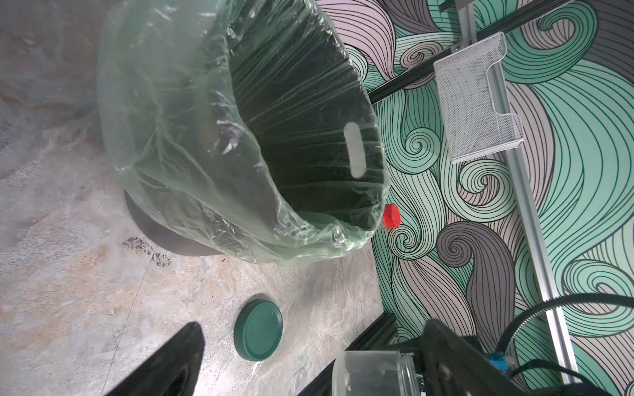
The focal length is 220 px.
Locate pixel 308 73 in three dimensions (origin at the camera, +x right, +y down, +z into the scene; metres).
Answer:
(-0.005, -0.148, 0.273)

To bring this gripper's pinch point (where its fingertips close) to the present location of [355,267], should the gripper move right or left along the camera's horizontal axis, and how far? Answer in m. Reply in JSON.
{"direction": "right", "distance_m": 0.119}

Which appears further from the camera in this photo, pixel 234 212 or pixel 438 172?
pixel 438 172

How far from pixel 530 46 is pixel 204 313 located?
91.2 centimetres

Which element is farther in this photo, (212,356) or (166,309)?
(212,356)

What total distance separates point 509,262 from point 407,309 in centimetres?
32.5

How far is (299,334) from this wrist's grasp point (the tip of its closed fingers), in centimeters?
38.4

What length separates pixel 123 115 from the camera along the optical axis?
0.111 meters

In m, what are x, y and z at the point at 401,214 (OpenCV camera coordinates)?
(0.309, 0.042, 0.773)

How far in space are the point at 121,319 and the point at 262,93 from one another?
30.1 centimetres

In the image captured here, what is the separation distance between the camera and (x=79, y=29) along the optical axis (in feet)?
0.872

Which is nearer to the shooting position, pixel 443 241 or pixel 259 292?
pixel 259 292

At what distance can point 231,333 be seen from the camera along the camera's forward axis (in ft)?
1.095

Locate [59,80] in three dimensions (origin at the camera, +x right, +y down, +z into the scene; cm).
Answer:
(-27.8, -12.6, 24.4)

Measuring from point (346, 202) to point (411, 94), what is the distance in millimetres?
668

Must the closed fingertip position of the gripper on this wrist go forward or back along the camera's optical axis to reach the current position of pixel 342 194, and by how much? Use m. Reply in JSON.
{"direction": "forward", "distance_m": 0.167}

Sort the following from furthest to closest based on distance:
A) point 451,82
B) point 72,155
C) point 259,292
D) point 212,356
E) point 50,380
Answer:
point 451,82, point 259,292, point 212,356, point 72,155, point 50,380

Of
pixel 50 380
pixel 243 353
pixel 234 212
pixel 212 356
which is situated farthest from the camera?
pixel 243 353

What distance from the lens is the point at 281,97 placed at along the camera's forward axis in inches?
11.91

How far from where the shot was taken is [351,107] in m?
0.273

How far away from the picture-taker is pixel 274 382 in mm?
370

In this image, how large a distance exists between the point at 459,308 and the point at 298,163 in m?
0.672

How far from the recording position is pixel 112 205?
0.848 feet

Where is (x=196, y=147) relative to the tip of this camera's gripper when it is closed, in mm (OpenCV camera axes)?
(-53, -74, 6)

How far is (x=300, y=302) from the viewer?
44.6cm

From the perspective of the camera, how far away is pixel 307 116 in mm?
307

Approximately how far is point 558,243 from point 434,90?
0.502 m
